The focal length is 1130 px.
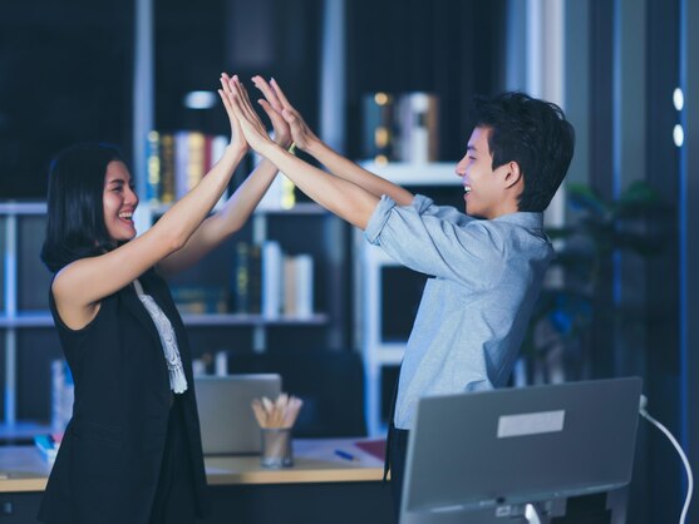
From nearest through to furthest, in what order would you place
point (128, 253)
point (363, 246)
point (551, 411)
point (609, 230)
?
point (551, 411), point (128, 253), point (609, 230), point (363, 246)

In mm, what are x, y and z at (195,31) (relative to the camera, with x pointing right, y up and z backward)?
(-833, 1243, -6087)

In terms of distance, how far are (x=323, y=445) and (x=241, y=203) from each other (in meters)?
0.87

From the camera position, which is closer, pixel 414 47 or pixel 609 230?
pixel 609 230

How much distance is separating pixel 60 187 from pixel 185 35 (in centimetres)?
351

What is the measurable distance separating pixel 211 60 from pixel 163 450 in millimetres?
3820

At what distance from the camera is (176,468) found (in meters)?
2.65

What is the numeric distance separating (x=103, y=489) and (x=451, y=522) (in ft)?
3.15

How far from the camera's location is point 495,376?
233cm

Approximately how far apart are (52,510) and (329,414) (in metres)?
1.52

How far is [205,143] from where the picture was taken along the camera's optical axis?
5525mm

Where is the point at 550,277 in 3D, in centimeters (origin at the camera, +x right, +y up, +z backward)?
(95, -7, -533)

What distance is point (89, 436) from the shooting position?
254 centimetres

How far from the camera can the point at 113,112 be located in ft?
19.7

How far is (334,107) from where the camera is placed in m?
5.86

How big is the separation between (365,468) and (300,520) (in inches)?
8.9

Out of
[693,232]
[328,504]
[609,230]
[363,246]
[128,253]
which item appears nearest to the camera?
[128,253]

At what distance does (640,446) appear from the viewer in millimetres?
4416

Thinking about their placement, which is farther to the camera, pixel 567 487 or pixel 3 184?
pixel 3 184

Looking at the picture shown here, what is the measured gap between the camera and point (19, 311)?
5.79 m

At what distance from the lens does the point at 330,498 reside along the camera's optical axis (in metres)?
3.06

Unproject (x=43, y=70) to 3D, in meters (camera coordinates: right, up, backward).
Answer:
(-1.63, 1.02, -5.99)

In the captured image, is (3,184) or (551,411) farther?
(3,184)
